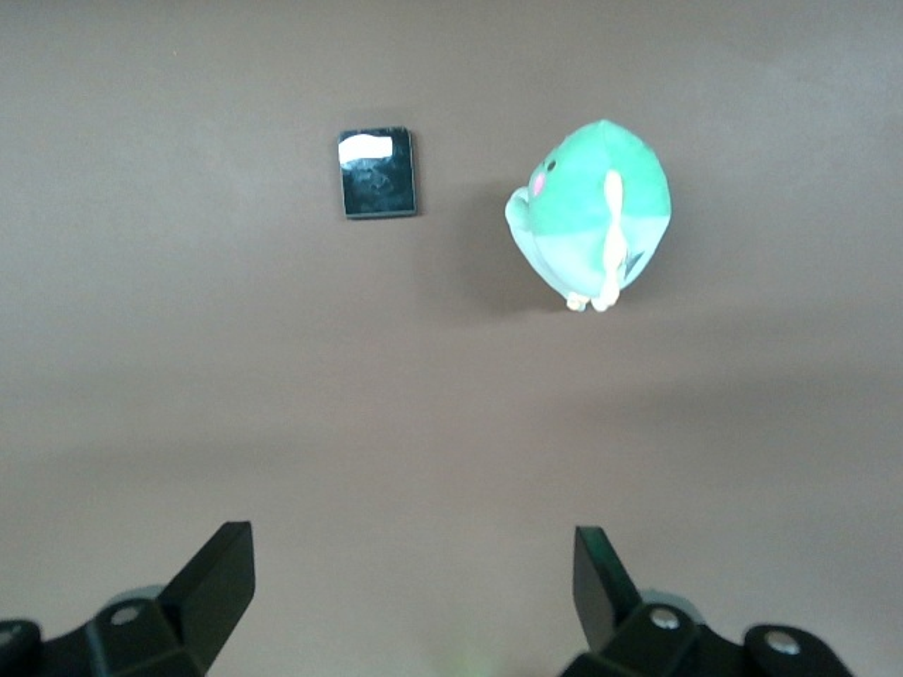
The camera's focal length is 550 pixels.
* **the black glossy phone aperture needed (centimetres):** 7.3
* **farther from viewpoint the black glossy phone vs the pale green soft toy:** black glossy phone
